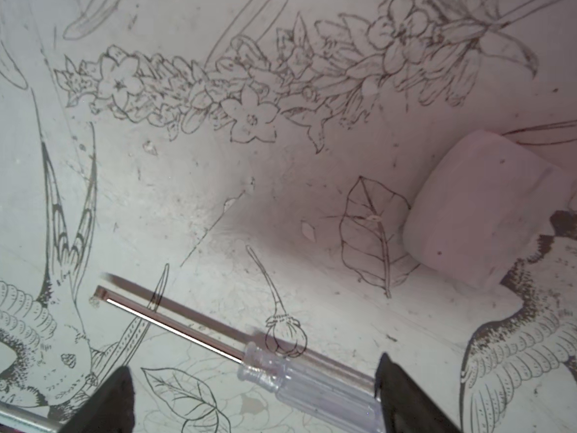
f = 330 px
The screwdriver lies to the gripper's right.
Projected onto the approach axis, the distance from the fingertips to the screwdriver comes to 3.7 cm.
